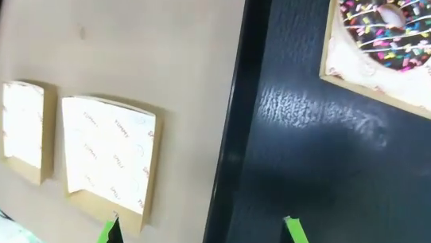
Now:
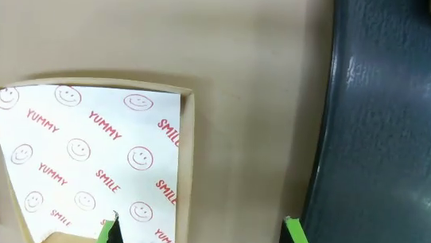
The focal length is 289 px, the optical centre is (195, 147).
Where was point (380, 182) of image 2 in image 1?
[283, 199]
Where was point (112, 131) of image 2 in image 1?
[125, 133]
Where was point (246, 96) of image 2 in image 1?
[195, 125]
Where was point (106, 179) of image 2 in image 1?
[118, 160]
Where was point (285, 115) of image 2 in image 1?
[217, 140]
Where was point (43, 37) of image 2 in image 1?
[99, 74]
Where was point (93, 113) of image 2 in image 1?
[116, 120]
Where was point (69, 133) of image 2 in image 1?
[103, 129]
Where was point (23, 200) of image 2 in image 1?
[69, 161]
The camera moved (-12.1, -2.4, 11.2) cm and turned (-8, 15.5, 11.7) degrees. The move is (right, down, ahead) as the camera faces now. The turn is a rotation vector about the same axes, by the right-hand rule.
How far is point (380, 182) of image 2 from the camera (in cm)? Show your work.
In image 1: (283, 199)
Lens distortion: too large to triangulate
Estimated depth ≈ 18.2 cm
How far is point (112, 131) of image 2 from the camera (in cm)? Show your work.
In image 1: (125, 133)
Lens distortion: small
Corrected for the turn = (125, 133) rotated by (8, -15.5, -11.7) degrees = (27, 113)
Disparity in x = 27 − 112 = -85 px
Pixels from centre = 27 − 195 = -168 px
Depth = (focal length × move right − pixels from centre × move ahead) ÷ disparity = (289 × (-12.1) − (-168) × 11.2) ÷ (-85) = (-3496.9 − (-1881.6)) ÷ (-85) = -1615.3 ÷ (-85) = 19.0 cm
